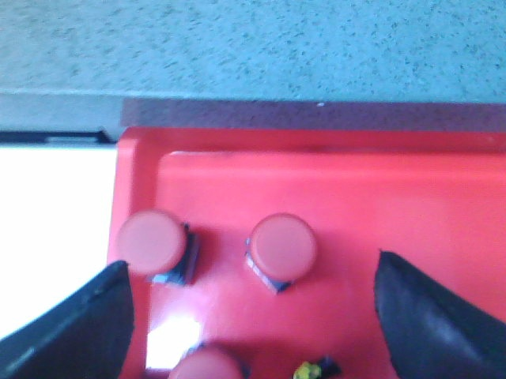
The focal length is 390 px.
Query: How far ahead, along the approach direction, is the red button at column 152, row 237 from the gripper fingers?
Options: 4 inches | 2 inches | 6 inches
Result: 4 inches
Query: After a 20 inches push forward along its pointing axis, is the end effector still shy of the red tray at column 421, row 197?
Options: No | Yes
Result: No
Query: Which way is the red button at column 152, row 237 from the gripper, left or right?
Options: right | left
Result: left
Query: For alignment with the red tray, what lateral step should the arm take?
Options: 5 inches to the left | 5 inches to the right
Result: 5 inches to the right
